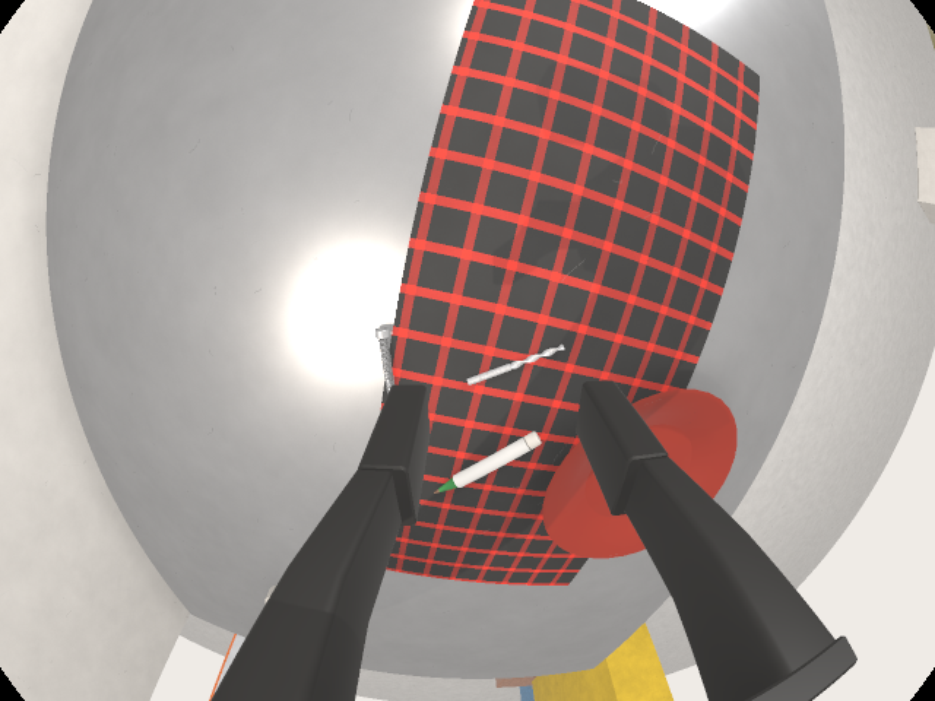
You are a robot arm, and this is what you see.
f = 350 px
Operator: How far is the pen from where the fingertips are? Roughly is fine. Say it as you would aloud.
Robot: Six inches
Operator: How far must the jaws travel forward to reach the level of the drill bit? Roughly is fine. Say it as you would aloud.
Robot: Four inches
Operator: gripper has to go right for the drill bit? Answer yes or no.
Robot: Yes
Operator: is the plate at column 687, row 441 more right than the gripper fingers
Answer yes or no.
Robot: Yes
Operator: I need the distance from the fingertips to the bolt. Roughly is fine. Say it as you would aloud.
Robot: Five inches
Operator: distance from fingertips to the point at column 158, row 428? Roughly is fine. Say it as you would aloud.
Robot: Thirteen inches
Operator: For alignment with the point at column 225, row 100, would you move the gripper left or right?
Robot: Left
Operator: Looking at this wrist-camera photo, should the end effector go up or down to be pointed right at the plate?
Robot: Down
